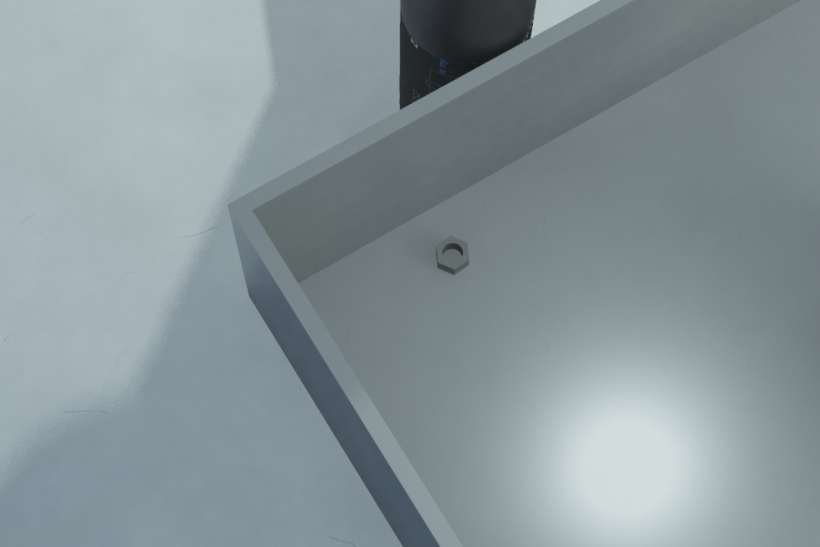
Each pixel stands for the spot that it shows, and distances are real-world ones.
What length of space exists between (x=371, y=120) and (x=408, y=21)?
0.120 metres

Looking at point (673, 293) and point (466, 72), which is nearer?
point (466, 72)

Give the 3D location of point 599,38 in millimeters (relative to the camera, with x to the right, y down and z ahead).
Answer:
(90, -112, 806)

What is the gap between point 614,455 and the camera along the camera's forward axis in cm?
83.3

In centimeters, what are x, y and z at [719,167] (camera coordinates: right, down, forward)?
(16.2, -5.5, 88.8)

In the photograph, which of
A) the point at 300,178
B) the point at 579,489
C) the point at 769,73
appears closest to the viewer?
the point at 300,178

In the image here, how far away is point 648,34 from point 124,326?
301 millimetres

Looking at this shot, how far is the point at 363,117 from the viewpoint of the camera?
2.953 ft

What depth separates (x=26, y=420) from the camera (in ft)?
2.756

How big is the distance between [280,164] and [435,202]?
85mm

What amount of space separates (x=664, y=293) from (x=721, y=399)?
2.43 inches

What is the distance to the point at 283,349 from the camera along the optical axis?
84.9 cm

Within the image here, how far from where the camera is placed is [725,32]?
901 mm

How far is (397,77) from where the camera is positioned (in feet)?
2.981

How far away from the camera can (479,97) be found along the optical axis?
2.581 feet

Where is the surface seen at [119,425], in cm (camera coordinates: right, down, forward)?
(-14.4, 7.5, 83.9)

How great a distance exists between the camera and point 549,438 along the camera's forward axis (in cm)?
83.6

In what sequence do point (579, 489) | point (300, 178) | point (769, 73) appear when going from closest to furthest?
point (300, 178)
point (579, 489)
point (769, 73)

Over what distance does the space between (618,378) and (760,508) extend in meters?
0.093

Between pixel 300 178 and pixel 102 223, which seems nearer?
pixel 300 178

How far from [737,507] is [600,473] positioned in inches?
2.68

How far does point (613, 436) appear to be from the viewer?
837mm
